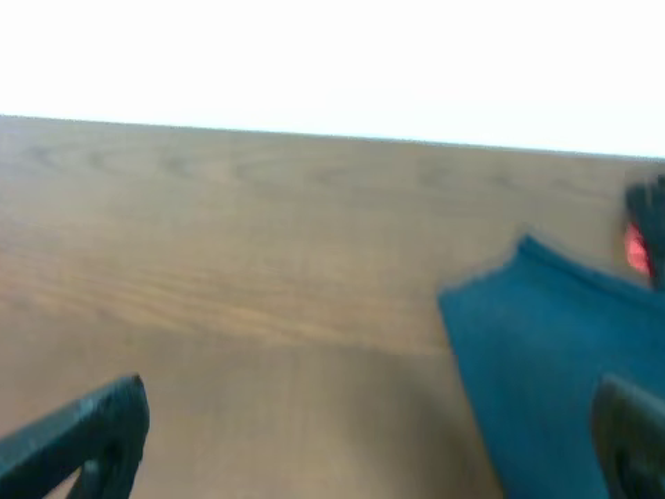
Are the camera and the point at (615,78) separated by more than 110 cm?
No.

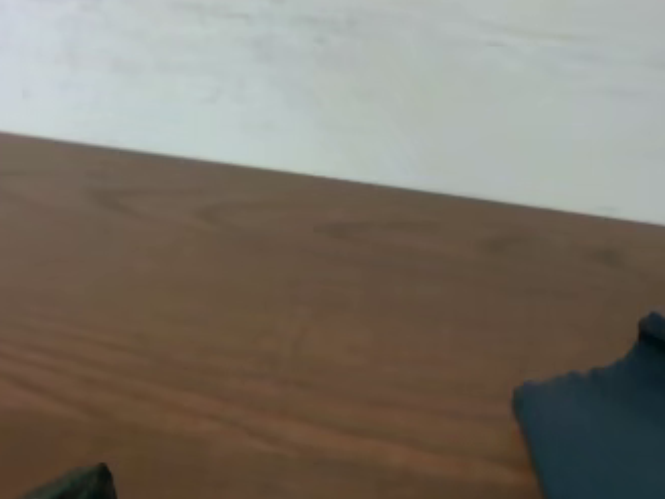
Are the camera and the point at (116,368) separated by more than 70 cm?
No.

